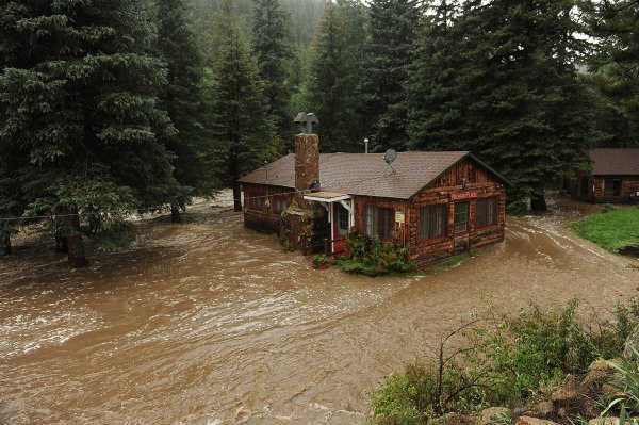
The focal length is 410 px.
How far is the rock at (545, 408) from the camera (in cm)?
423.4
